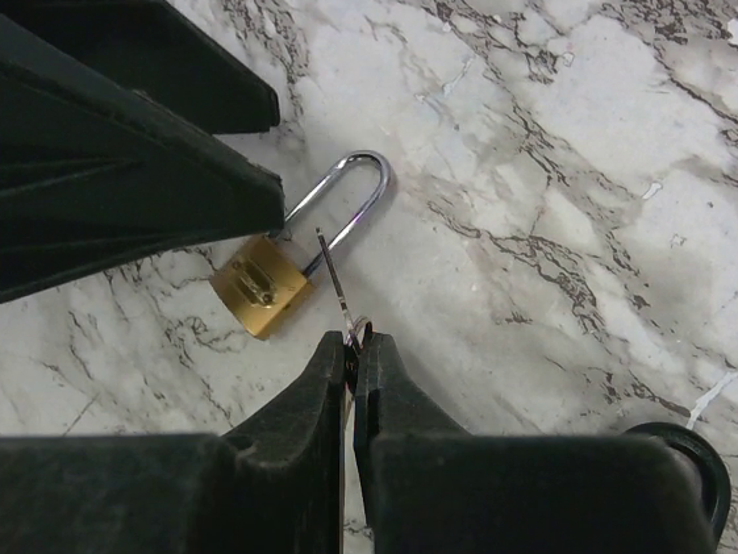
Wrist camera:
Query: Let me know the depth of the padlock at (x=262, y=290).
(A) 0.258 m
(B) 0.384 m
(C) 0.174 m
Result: C
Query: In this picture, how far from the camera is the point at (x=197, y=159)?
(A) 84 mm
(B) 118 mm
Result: B
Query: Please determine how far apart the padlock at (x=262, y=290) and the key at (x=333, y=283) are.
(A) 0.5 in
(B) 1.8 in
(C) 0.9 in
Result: C
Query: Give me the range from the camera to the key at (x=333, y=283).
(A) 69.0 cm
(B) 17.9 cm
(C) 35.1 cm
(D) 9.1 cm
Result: B
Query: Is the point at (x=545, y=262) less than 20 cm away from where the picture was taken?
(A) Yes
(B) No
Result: A
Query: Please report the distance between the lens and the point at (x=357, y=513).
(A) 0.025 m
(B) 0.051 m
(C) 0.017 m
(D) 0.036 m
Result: B
